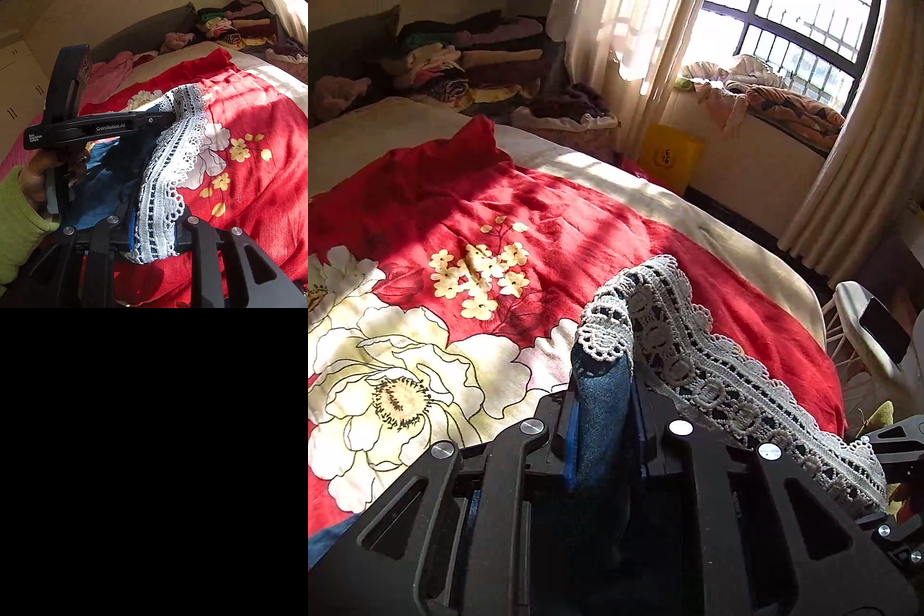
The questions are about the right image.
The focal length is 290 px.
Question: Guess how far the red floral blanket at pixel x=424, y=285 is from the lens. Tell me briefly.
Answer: Around 21.0 cm.

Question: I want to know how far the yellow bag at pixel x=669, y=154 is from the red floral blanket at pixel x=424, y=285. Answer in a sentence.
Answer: My estimate is 145.2 cm.

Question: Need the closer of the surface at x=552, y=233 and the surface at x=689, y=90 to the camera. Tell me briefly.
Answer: The surface at x=552, y=233, it seems.

